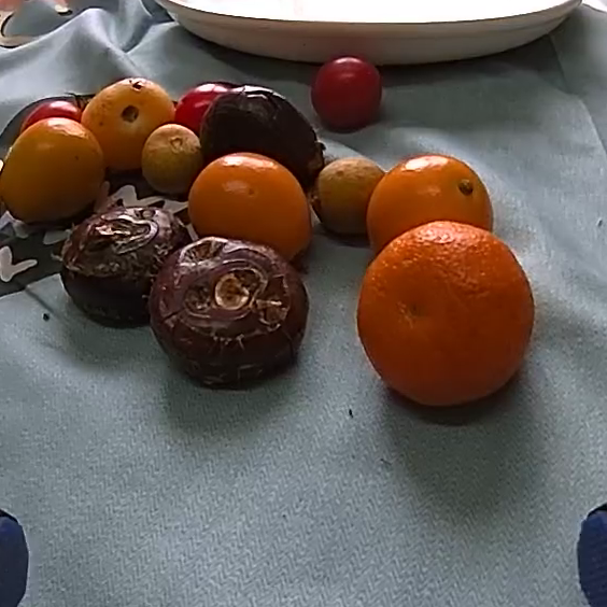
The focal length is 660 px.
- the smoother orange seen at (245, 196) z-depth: 19.7 centimetres
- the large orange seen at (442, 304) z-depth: 14.8 centimetres
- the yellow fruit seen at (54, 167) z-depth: 22.3 centimetres
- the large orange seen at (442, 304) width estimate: 4.3 centimetres
